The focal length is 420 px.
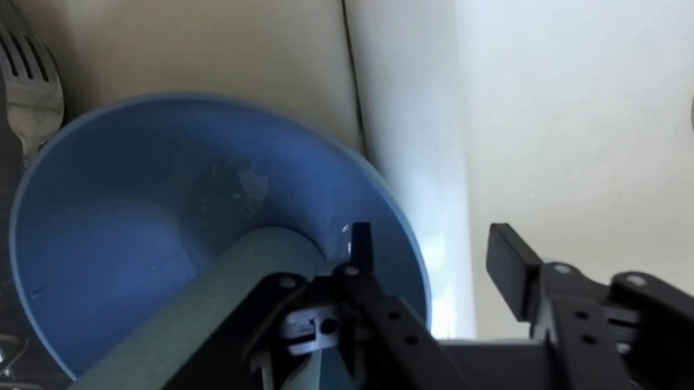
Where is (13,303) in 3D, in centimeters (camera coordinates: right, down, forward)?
(-16.9, 5.5, 21.4)

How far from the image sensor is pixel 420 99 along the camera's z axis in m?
0.181

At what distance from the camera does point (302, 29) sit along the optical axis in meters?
0.188

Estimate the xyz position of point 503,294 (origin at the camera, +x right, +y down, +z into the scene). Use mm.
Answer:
(57, 36, 150)

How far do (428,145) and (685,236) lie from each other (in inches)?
14.31

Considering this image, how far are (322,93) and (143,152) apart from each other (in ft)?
0.268

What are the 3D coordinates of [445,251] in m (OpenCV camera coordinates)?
(0.049, 0.028, 0.205)

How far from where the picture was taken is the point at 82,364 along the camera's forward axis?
0.642 feet

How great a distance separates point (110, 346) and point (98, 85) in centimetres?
12.8

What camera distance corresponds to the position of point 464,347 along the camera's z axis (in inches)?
3.69

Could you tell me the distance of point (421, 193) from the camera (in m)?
0.193

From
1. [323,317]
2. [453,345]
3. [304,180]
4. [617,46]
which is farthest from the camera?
[617,46]

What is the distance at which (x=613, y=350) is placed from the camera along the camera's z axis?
0.082m

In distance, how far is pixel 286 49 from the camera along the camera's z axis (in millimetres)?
192

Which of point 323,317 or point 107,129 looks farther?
point 107,129

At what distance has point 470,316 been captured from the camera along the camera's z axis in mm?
227

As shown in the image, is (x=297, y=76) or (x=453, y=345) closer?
(x=453, y=345)

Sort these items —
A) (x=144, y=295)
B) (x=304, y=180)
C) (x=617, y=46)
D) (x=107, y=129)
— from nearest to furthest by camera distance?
(x=107, y=129) → (x=304, y=180) → (x=144, y=295) → (x=617, y=46)

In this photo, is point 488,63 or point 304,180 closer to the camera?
point 304,180

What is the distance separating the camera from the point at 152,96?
0.460 ft

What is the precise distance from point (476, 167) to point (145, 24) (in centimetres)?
28.4

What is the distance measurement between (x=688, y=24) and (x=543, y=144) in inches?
5.41

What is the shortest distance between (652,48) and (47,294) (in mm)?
440
